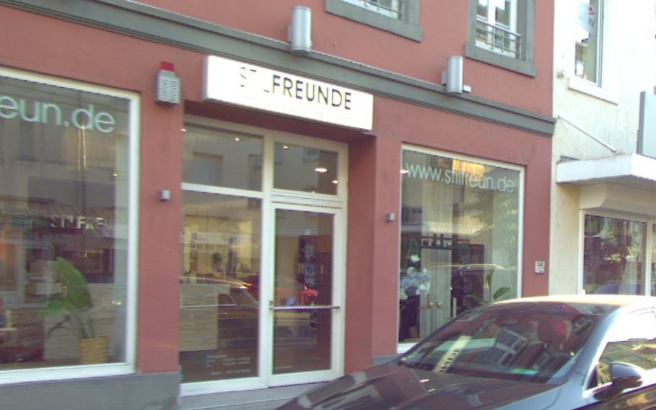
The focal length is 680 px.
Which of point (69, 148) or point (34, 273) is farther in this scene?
point (69, 148)

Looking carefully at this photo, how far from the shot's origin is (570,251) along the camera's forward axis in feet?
34.0

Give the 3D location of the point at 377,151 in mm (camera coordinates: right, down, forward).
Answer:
(604, -604, 8235)

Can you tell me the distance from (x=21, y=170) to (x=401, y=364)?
7878mm

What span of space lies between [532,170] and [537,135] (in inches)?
20.3

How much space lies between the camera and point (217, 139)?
8.88m

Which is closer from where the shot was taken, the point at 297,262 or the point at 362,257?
the point at 362,257

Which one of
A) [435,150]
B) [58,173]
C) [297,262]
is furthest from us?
[297,262]

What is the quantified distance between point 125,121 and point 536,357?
14.2ft

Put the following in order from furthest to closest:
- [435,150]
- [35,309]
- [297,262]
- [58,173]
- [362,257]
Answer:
[297,262]
[58,173]
[435,150]
[362,257]
[35,309]

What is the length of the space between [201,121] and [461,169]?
4424mm

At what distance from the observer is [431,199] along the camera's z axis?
10035mm

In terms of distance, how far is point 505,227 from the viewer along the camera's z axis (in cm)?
1016

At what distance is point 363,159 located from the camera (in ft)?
27.8

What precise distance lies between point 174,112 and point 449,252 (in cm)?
496

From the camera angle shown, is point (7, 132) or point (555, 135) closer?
point (7, 132)

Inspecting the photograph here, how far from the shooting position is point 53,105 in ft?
23.5

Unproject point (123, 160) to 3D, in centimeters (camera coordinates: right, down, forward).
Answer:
(-197, -40, 691)

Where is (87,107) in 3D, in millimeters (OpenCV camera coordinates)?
(-2414, -932, 7333)

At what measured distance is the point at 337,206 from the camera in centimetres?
858

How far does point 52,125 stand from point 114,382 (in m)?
3.45

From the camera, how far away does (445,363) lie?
4339 mm

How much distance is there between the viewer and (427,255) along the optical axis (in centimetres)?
994
